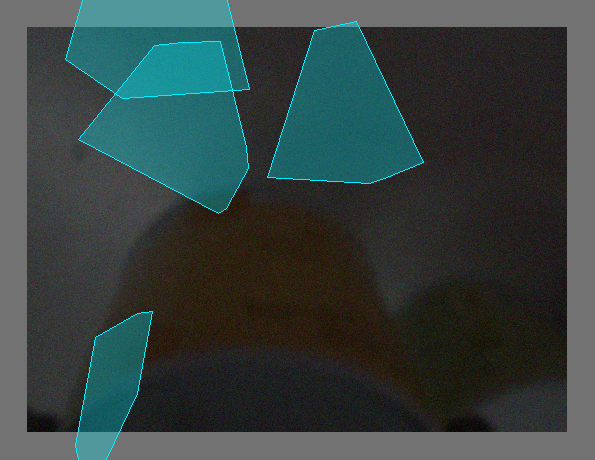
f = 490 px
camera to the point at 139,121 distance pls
174 mm
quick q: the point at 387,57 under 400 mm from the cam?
yes
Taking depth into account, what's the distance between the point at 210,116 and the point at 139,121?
26 mm
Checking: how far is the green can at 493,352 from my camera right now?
158 mm
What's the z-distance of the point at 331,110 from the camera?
177 mm
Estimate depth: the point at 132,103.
171 mm
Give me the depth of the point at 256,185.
184 mm
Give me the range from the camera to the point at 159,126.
175 mm
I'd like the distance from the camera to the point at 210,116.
175 mm
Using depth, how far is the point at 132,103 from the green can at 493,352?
142 mm
